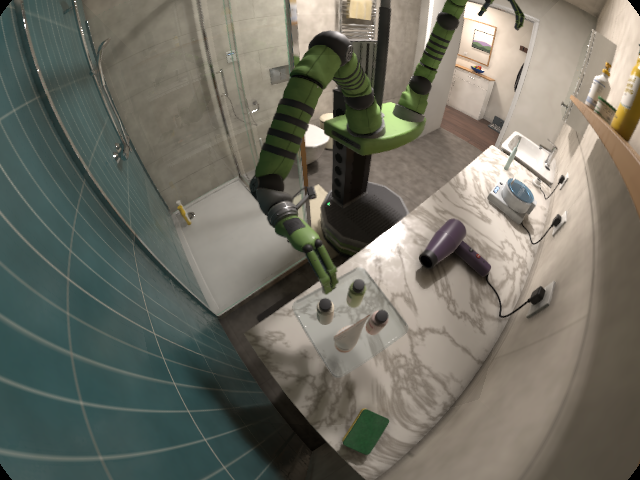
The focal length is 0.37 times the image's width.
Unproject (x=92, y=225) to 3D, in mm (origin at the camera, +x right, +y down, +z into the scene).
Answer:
(-589, -38, 406)

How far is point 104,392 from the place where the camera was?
188 millimetres

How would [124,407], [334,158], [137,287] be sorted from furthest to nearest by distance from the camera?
[334,158]
[137,287]
[124,407]

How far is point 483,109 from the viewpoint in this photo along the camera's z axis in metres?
3.250

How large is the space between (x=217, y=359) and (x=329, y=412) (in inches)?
24.98

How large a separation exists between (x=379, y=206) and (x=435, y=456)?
1504 mm

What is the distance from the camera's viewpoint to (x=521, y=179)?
91.4 cm

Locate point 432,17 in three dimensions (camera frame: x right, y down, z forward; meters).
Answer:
(1.096, -2.168, 1.365)

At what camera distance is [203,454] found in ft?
0.942

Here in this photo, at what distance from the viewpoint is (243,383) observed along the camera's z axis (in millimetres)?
929

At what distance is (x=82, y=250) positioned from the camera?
32.2 centimetres

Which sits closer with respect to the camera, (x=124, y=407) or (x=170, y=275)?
(x=124, y=407)

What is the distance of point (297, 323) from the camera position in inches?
21.71

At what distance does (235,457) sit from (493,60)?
5.552 meters

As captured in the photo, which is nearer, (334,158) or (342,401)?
(342,401)

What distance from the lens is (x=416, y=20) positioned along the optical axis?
2.016m

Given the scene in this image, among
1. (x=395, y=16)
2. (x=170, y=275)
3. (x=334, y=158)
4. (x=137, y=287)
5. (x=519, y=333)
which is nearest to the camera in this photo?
(x=519, y=333)

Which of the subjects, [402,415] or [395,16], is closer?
[402,415]

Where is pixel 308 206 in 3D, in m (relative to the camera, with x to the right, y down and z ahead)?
(-0.062, -0.180, 1.254)

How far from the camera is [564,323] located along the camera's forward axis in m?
0.236

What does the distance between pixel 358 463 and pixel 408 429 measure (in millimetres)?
135

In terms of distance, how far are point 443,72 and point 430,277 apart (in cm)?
288.8

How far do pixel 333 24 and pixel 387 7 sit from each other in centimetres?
154.6
